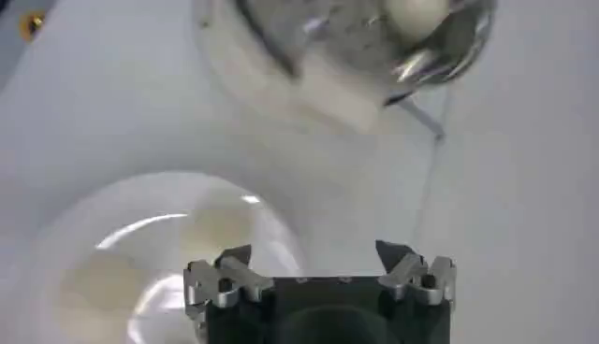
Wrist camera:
(1) the depth at the spot at pixel (150, 166)?
Solution: Around 351 millimeters.
(2) What distance is the spot at pixel (533, 166) from the camera at?
Solution: The camera is 534 millimeters from the spot at pixel (533, 166).
(3) From this vantage point, how far off is the spot at pixel (525, 191)?
Solution: The spot at pixel (525, 191) sits about 527 millimeters away.
(4) farther from camera: the spot at pixel (584, 298) than the spot at pixel (118, 194)?
Solution: yep
(5) how far is it the spot at pixel (118, 194) to the spot at pixel (577, 294)
Solution: It's about 738 millimeters.
(6) Say the depth of the spot at pixel (577, 294).
Solution: 533 millimeters from the camera.
